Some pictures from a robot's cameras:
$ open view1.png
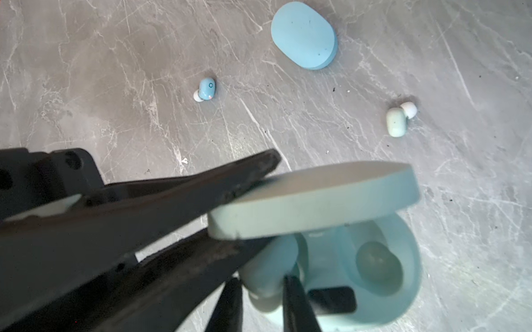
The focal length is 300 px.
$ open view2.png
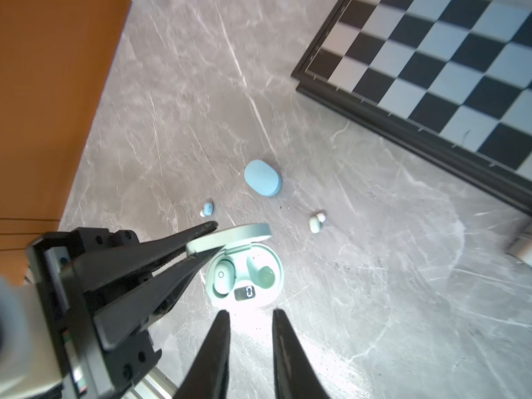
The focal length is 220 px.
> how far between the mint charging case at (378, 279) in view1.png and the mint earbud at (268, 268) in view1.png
3.7 cm.
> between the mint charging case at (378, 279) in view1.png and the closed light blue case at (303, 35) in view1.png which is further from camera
The closed light blue case.
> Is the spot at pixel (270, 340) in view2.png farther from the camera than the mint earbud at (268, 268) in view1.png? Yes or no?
Yes.
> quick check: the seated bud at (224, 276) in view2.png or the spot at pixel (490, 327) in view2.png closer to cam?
The seated bud at (224, 276) in view2.png.
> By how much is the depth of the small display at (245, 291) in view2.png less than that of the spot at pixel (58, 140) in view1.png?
24.7 cm.
